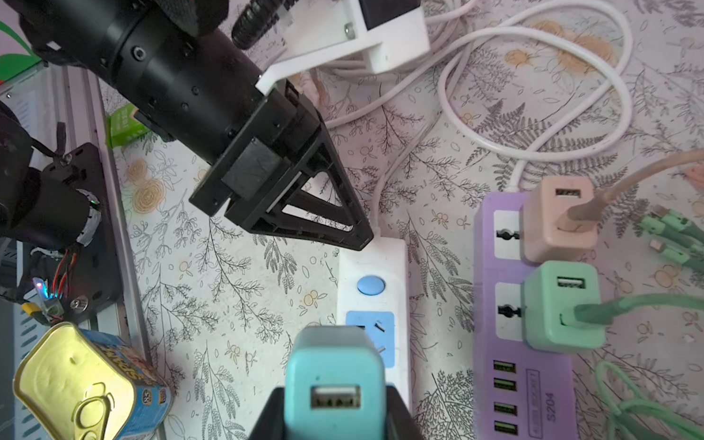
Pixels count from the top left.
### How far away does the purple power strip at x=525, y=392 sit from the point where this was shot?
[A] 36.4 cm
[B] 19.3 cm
[B]

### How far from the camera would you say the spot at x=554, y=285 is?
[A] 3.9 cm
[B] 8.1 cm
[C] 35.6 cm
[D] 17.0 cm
[D]

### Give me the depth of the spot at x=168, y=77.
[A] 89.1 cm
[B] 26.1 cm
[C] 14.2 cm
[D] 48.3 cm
[C]

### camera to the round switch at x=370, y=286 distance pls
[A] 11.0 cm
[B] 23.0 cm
[B]

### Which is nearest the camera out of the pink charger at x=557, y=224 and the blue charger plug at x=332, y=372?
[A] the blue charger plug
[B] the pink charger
[A]

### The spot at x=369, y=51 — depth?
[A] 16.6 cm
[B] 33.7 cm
[A]

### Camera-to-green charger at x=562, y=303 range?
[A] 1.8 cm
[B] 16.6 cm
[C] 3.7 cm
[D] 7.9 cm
[B]

